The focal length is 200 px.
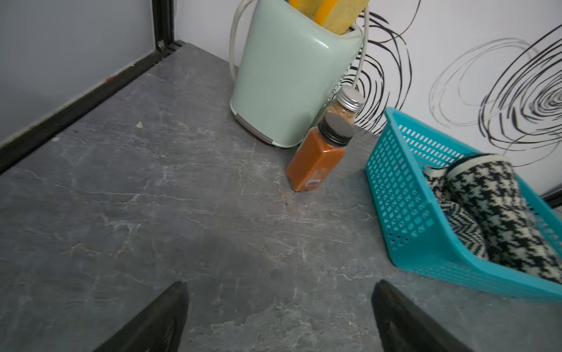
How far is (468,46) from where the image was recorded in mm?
398

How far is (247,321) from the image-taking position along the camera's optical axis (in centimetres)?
17.5

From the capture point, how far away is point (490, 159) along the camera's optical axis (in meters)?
0.36

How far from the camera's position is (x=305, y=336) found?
0.19 meters

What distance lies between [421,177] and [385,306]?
0.21m

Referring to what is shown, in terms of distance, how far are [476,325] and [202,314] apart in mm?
366

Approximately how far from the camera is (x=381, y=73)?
44.7cm

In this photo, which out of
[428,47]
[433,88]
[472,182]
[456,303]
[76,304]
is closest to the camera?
[76,304]

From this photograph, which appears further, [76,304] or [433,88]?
[433,88]

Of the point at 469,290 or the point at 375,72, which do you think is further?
the point at 375,72

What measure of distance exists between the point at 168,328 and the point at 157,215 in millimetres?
142

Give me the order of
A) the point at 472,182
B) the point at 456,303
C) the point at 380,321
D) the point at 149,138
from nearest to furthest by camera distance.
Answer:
the point at 380,321
the point at 149,138
the point at 456,303
the point at 472,182

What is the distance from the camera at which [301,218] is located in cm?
26.0

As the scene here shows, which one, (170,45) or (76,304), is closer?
(76,304)

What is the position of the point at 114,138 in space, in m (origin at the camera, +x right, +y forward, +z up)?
(-0.189, 0.225, 0.041)

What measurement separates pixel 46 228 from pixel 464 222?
558 mm

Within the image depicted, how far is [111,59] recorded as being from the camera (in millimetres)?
326

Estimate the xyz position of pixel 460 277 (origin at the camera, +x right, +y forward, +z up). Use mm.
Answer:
(242, 262, -126)

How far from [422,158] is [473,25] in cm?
25.0

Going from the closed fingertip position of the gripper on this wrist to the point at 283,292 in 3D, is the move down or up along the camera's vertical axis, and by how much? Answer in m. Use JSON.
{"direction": "down", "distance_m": 0.059}

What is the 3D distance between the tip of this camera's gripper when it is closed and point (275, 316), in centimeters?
11.6

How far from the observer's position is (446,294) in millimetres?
286

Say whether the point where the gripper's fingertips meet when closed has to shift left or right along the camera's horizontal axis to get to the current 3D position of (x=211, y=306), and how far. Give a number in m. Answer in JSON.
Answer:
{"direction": "left", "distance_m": 0.059}

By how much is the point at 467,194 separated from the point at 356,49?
0.33 meters

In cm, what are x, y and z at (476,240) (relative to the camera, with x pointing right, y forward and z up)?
(32.9, 32.6, -9.8)

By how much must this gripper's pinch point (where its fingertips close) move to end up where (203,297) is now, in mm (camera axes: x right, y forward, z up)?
(-67, 77, -49)

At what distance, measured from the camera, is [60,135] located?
204 millimetres
